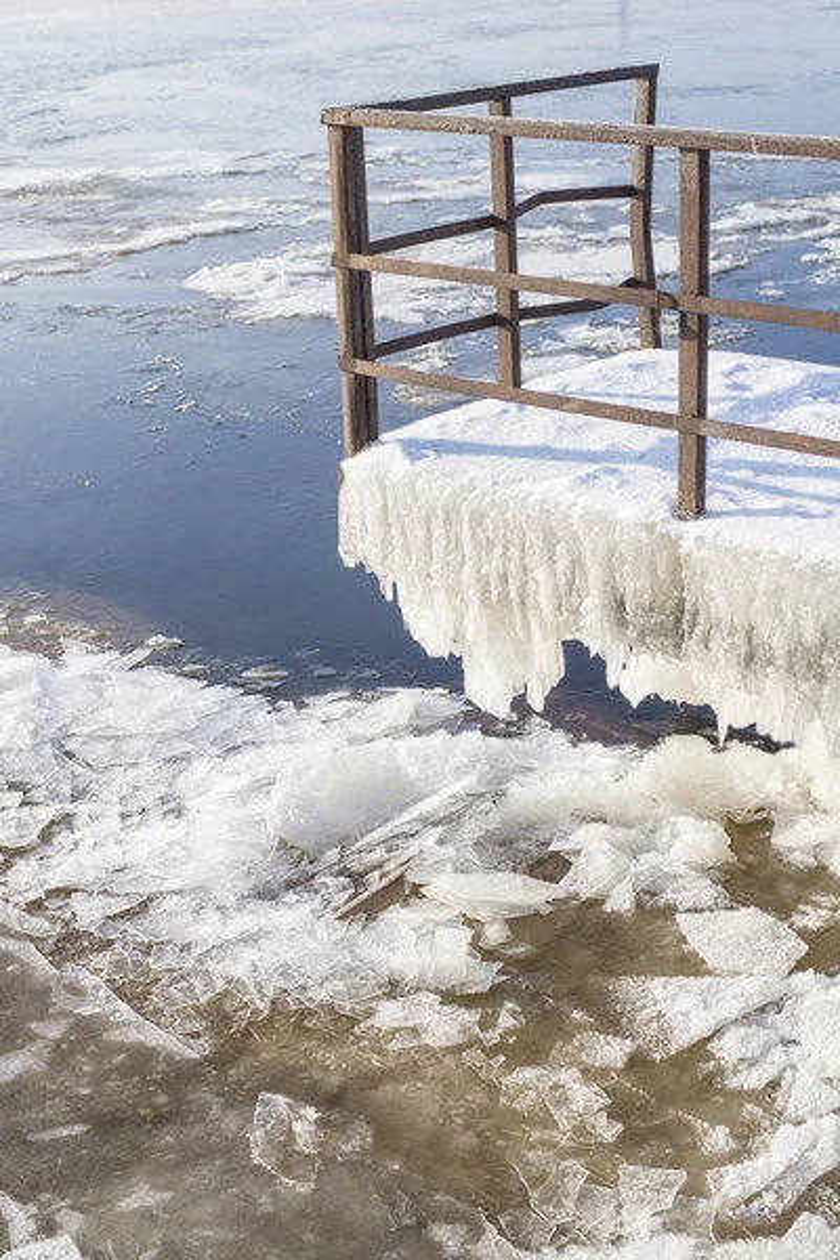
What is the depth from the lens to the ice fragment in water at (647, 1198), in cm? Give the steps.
Edges: (638, 1165), (638, 1233)
True span across the line of sight ≈ 18.0 cm
Apparent span = 1233 − 1165 = 68 px
Focal length ≈ 1620 px
Distance = focal length × true span / apparent span = 1620 × 18.0 / 68 = 428.8 cm
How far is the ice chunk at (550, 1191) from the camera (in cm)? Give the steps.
Edges: (513, 1163), (582, 1188)
True span across the line of sight ≈ 19.8 cm
Apparent span = √((582 − 513)² + (1188 − 1163)²) = 73 px
Distance = focal length × true span / apparent span = 1620 × 19.8 / 73 = 439.4 cm
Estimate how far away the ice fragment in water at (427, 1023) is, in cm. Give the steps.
Edges: (359, 1026), (478, 1026)
True span across the line of sight ≈ 37.6 cm
Apparent span = 478 − 359 = 119 px
Distance = focal length × true span / apparent span = 1620 × 37.6 / 119 = 511.9 cm
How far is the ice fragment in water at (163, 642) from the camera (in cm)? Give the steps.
Edges: (146, 640), (182, 647)
True span across the line of sight ≈ 18.1 cm
Apparent span = √((182 − 146)² + (647 − 640)²) = 37 px
Distance = focal length × true span / apparent span = 1620 × 18.1 / 37 = 792.5 cm
